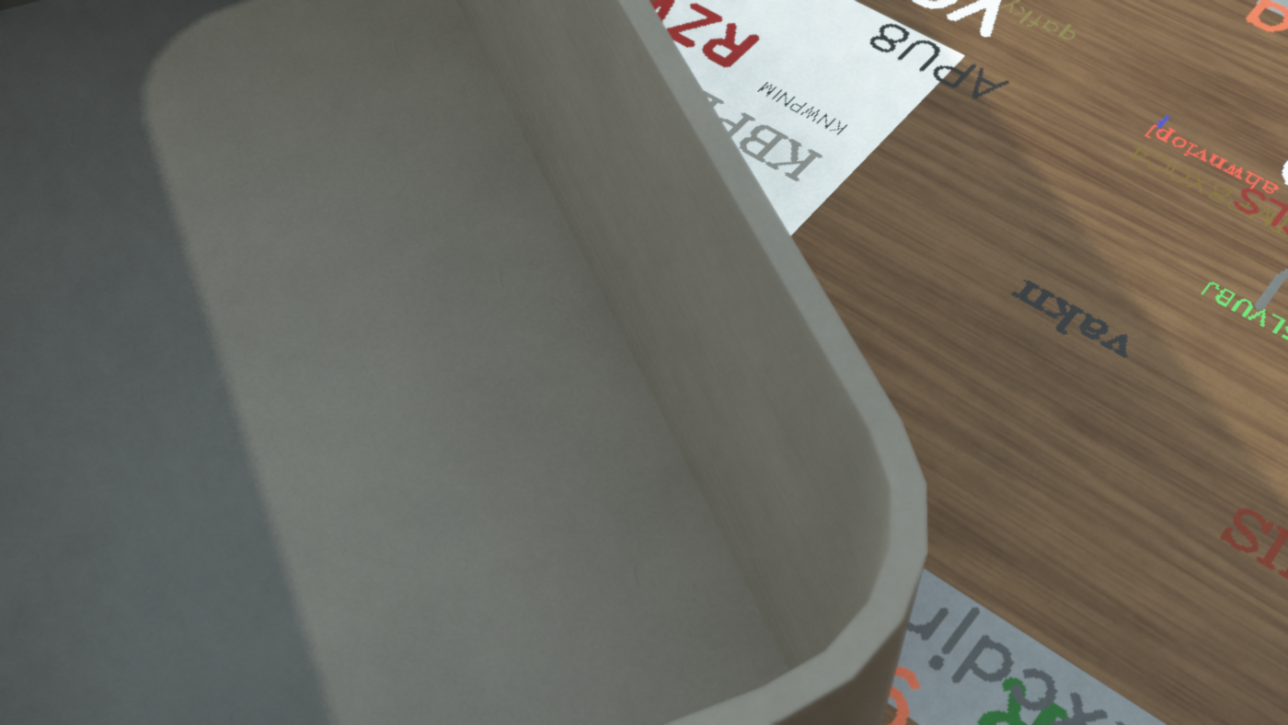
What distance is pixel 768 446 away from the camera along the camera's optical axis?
0.247 m

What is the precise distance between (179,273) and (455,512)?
0.081m

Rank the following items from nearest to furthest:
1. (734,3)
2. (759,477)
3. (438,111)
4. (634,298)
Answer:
1. (759,477)
2. (634,298)
3. (438,111)
4. (734,3)

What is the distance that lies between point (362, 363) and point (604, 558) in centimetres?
6.4

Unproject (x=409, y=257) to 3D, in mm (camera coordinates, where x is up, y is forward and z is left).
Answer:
(21, 332, 47)

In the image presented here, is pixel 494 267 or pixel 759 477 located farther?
pixel 494 267

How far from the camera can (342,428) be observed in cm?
30.7

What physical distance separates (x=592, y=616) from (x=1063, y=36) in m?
0.181

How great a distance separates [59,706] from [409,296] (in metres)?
0.101

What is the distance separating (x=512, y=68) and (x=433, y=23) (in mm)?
42

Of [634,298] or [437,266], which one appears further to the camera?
[437,266]

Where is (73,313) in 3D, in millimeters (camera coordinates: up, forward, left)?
(10, 324, 113)

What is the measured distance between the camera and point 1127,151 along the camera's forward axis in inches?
13.84

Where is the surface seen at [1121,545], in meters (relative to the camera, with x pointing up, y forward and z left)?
(-0.033, 0.295, -0.086)

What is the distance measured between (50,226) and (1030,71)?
0.213 meters

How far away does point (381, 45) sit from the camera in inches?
14.49

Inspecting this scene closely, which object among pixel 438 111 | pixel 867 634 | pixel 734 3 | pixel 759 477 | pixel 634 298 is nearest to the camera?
pixel 867 634

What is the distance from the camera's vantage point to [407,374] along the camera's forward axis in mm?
314

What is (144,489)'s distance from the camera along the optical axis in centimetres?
29.9

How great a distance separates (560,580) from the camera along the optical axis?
28.8 cm

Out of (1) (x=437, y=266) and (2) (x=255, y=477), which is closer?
(2) (x=255, y=477)

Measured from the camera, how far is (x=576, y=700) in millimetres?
274

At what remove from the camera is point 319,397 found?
1.021 ft
